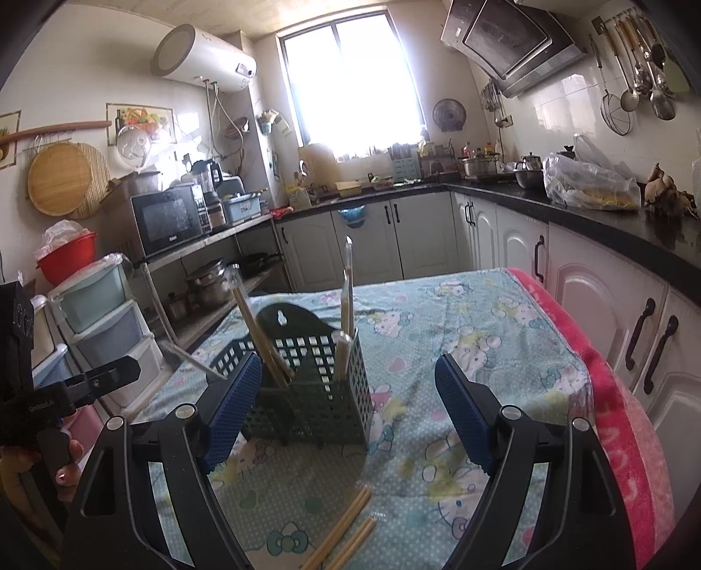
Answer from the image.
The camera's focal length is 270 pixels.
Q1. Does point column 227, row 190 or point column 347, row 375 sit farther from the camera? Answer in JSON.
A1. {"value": "point column 227, row 190"}

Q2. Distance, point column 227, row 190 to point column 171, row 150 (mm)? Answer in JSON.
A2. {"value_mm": 529}

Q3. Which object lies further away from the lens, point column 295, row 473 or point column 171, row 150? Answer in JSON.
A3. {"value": "point column 171, row 150"}

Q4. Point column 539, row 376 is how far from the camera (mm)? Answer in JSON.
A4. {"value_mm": 277}

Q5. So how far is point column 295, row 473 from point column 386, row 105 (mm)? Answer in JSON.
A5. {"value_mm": 2541}

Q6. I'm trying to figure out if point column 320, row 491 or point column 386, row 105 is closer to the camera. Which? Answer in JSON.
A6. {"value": "point column 320, row 491"}

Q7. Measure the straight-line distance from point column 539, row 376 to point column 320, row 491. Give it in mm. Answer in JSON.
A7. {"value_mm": 304}

